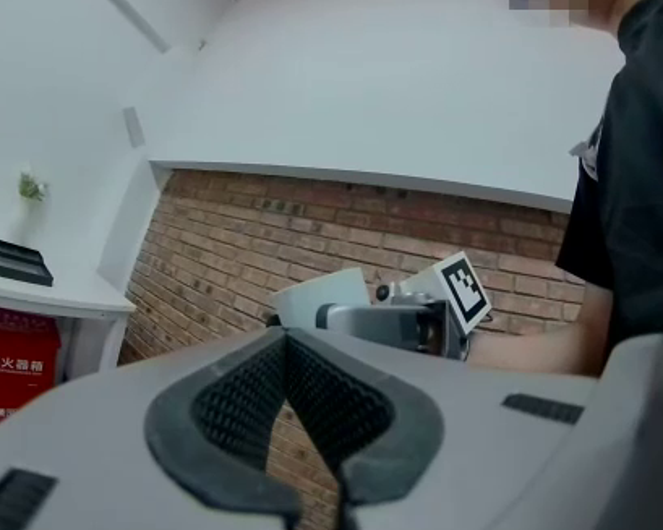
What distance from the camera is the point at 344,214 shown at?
84.3 cm

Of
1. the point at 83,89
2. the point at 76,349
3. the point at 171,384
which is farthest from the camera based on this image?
the point at 76,349

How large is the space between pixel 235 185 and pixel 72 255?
95.5 centimetres

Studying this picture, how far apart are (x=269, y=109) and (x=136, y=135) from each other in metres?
0.793

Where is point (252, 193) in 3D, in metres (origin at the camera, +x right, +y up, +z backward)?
(-0.330, 0.295, -0.952)

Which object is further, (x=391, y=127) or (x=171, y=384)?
(x=391, y=127)

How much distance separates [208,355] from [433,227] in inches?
31.10

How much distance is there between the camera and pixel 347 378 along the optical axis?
8.2cm

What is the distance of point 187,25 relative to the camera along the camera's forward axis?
90.0cm

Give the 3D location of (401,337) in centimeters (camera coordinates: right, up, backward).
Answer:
(5.1, -5.4, -18.3)

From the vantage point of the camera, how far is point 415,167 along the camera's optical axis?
66.1 centimetres

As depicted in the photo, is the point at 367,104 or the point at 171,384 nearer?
the point at 171,384

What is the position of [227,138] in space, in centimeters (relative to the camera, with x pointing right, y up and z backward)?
(-41.8, 51.5, -84.9)

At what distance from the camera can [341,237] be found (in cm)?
83.3

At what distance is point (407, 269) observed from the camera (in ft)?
2.522

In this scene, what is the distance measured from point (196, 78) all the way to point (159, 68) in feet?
0.824

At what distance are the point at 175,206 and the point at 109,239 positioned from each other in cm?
38.8

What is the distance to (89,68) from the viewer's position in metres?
0.576

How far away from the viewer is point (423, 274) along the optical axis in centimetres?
22.6

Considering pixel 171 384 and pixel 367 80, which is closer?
pixel 171 384

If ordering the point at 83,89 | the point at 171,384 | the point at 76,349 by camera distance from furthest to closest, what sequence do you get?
the point at 76,349
the point at 83,89
the point at 171,384

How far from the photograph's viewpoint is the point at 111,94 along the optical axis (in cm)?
73.6

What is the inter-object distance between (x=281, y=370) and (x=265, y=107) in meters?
1.018
